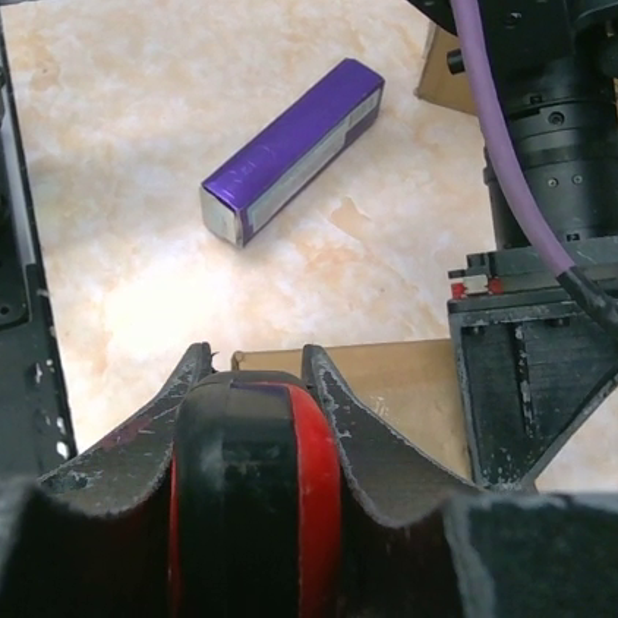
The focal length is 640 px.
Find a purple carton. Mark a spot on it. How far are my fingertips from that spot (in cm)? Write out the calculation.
Where the fingertips would meet: at (264, 358), depth ≈ 14.9 cm
Purple carton: at (265, 175), depth ≈ 47.5 cm
Forward = object depth - fingertip depth = 47.5 - 14.9 = 32.6 cm
Right of the fingertips ≈ -0.8 cm
Down from the fingertips ≈ -9.2 cm
Total distance = √(forward² + right² + down²) = √(32.6² + (-0.8)² + (-9.2)²) = 33.9 cm
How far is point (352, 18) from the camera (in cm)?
63.7
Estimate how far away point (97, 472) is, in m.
0.076
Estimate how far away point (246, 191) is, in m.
0.466
